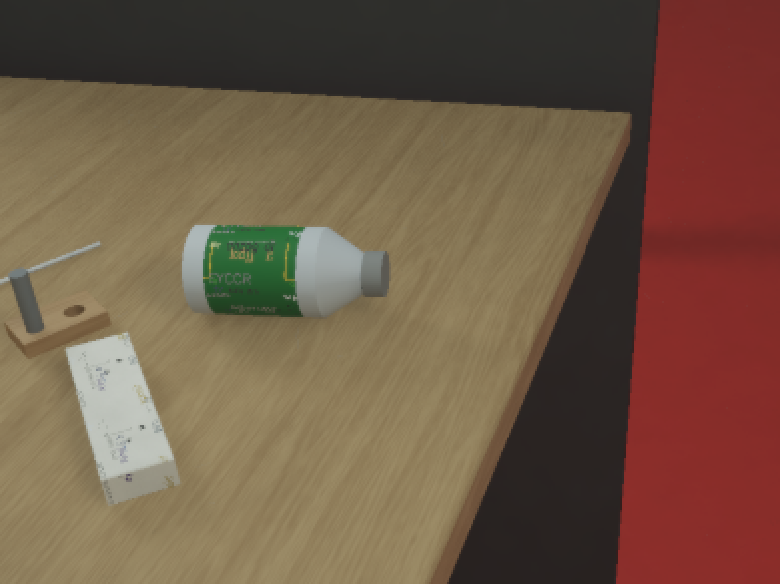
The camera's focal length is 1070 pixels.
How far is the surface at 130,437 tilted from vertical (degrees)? About 90 degrees.
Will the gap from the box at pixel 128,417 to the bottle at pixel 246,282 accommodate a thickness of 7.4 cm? No.
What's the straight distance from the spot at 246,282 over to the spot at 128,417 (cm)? About 12.8 cm.
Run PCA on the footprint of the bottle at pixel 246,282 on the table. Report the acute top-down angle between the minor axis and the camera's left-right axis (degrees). About 77 degrees.
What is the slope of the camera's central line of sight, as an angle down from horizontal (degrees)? About 31 degrees.
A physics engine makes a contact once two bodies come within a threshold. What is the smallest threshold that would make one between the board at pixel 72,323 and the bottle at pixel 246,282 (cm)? About 5.9 cm.
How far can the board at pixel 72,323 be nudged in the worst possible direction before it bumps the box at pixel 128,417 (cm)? About 3.5 cm.
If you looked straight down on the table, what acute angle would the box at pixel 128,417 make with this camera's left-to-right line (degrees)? About 68 degrees.
